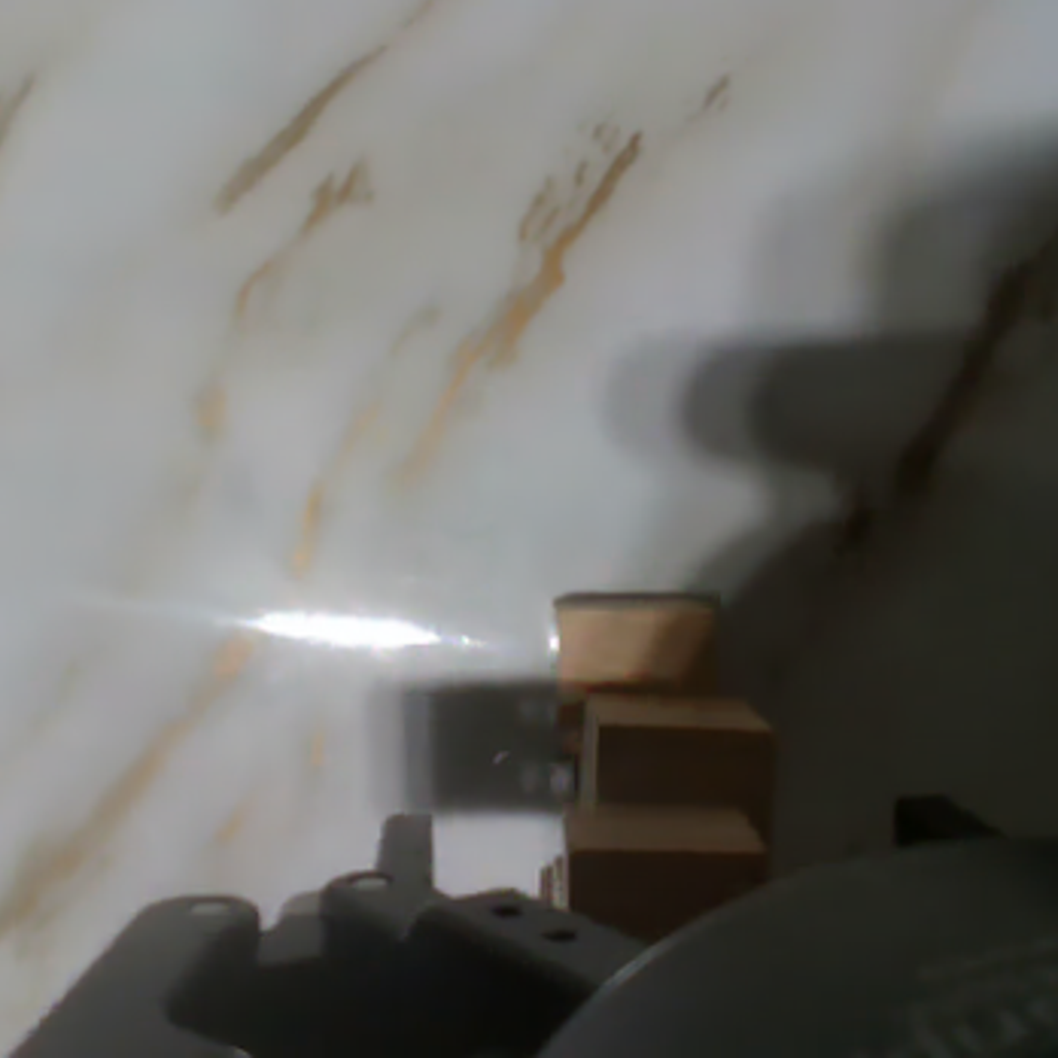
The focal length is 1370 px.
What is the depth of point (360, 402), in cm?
29.9
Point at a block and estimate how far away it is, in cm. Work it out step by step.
Pixel: (664, 861)
Edge pixels: (567, 874), (767, 874)
Span in the image = 767 − 567 = 200 px
True span ≈ 3.0 cm
Depth = focal length × true span ÷ span in the image = 1370 × 3.0 ÷ 200 = 20.6 cm
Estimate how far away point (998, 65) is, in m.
0.291
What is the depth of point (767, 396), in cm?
29.3
